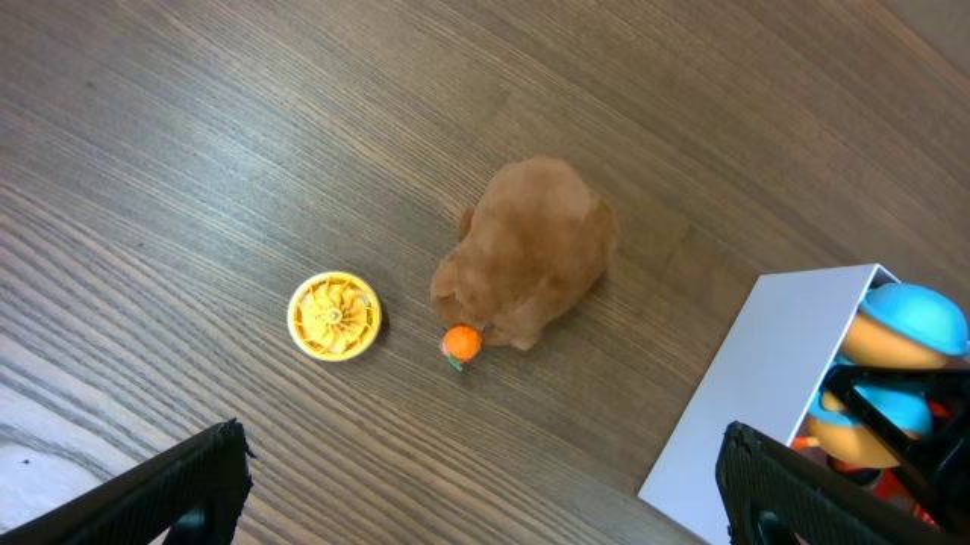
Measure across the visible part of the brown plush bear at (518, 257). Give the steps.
Physical span ≈ 10.0 cm
Edges: (460, 323), (584, 184)
Span in pixels = sqrt((584 - 460)^2 + (323 - 184)^2) = 186 px
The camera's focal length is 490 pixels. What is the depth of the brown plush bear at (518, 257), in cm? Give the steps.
Depth = focal length * physical span / span in pixels = 490 * 10.0 / 186 = 26.3 cm
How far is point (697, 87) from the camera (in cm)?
37.8
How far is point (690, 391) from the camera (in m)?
0.352
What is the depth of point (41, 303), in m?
0.268
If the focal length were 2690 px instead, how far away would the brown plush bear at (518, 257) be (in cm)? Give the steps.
Depth = focal length * physical span / span in pixels = 2690 * 10.0 / 186 = 144.6 cm
